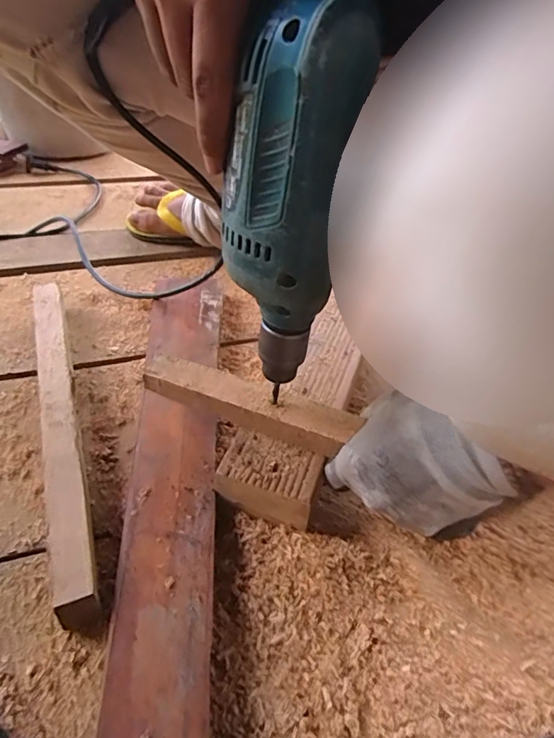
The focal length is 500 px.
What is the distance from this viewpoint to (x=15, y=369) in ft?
1.569

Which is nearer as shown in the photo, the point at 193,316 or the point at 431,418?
the point at 431,418

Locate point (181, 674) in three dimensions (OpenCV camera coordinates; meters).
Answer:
(-0.051, 0.164, 0.267)

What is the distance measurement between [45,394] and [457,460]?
31.7cm

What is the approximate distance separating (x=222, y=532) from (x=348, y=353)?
0.198m

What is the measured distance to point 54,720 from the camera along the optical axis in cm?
26.8

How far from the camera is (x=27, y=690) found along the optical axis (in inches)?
10.92

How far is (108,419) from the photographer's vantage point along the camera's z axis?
434 mm

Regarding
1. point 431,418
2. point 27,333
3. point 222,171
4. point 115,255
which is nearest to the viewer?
point 222,171

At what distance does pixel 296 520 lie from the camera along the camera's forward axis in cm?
34.7

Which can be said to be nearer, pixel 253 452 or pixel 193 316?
pixel 253 452

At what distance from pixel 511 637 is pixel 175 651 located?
0.210 metres

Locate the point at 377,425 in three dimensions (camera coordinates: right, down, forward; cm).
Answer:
(6.6, 3.7, 32.4)

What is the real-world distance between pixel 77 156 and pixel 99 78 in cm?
62.7

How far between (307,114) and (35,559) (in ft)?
1.044

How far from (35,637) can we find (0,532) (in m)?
0.082

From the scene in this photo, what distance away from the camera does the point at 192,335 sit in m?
0.498

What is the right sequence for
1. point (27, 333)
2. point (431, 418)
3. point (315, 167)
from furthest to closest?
point (27, 333) → point (431, 418) → point (315, 167)

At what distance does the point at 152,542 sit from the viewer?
0.323 metres

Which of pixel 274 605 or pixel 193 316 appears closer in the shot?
pixel 274 605

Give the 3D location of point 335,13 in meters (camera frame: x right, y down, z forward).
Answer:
(0.024, -0.146, 0.204)

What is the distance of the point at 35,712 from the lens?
0.270m

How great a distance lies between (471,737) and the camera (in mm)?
274
